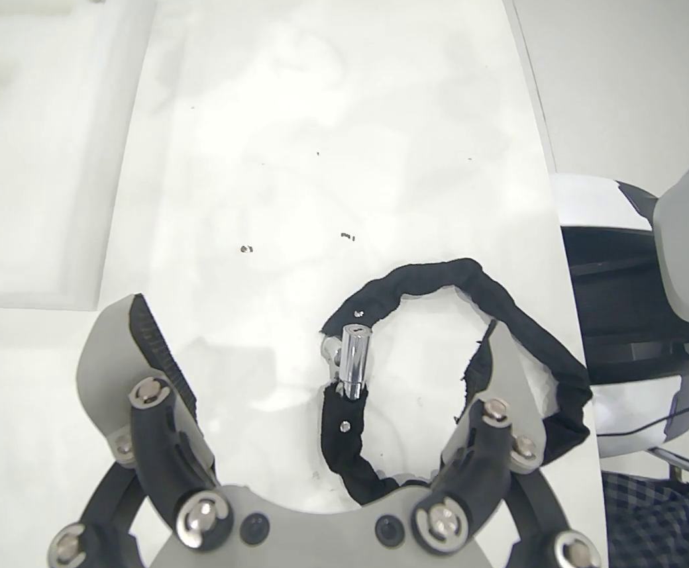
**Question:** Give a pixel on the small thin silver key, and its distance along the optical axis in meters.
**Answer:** No small thin silver key in view, so I can't say.

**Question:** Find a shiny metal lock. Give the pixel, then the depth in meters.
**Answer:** <354, 362>, 0.199 metres

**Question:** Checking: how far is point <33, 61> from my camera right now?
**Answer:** It's 0.212 metres away.

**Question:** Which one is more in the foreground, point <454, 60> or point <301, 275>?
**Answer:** Point <301, 275> is in front.

